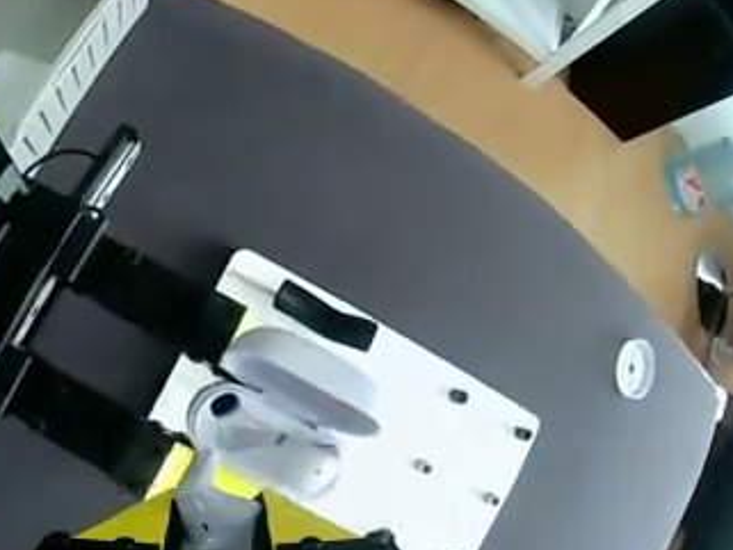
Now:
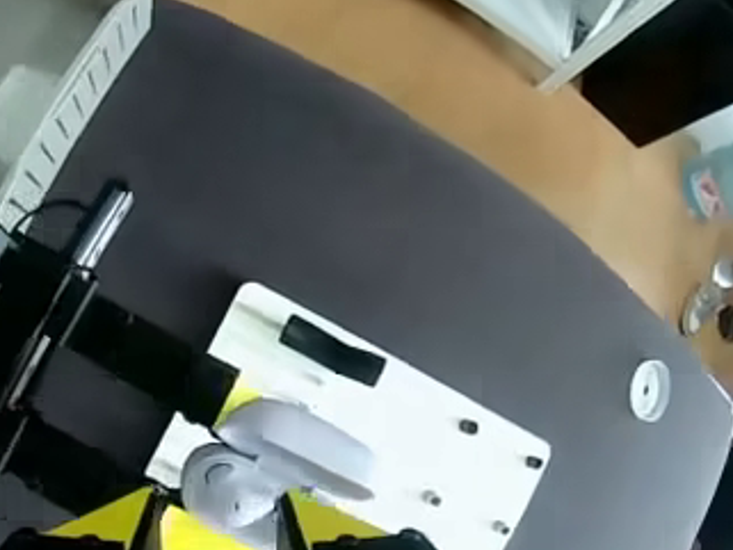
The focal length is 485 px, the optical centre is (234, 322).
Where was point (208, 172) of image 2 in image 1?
[204, 144]
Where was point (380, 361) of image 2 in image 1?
[371, 328]
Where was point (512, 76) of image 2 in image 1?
[499, 67]
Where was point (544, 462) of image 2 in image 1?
[533, 434]
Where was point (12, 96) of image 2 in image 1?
[10, 68]
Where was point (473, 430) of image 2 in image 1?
[463, 399]
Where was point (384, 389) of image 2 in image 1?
[376, 354]
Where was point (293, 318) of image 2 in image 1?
[286, 283]
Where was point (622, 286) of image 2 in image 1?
[607, 265]
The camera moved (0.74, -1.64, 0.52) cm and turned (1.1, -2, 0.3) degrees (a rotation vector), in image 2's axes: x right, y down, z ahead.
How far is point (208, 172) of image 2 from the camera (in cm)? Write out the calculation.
In image 1: (204, 144)
Lens distortion: too large to triangulate
Depth by eye: about 33.6 cm
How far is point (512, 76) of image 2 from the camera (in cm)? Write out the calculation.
In image 1: (499, 67)
Lens distortion: too large to triangulate
Depth by eye: about 116.9 cm
